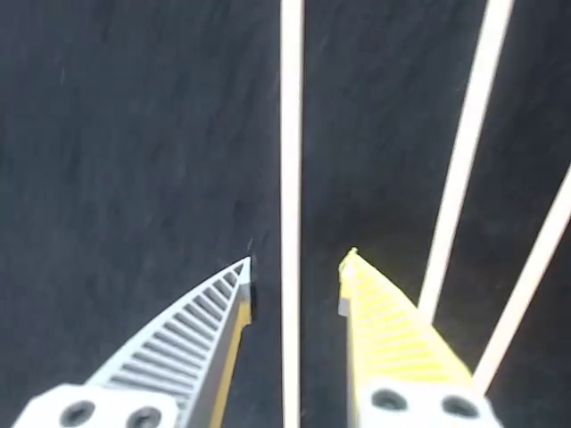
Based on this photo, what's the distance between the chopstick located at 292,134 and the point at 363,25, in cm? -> 4.2 cm.
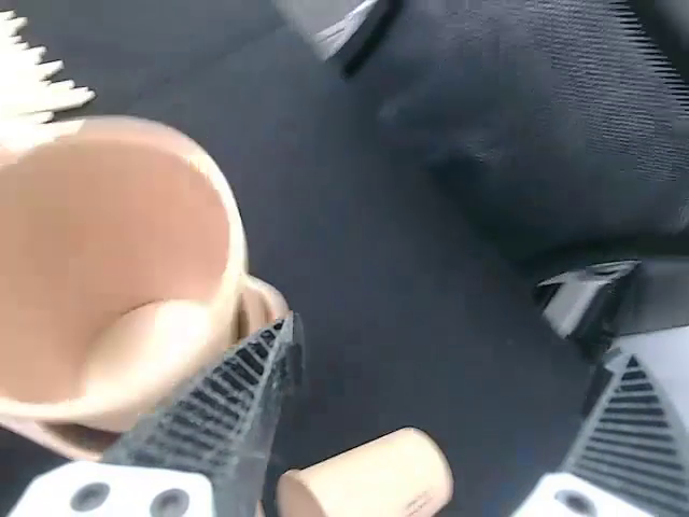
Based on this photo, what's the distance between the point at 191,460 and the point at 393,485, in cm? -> 22.0 cm.
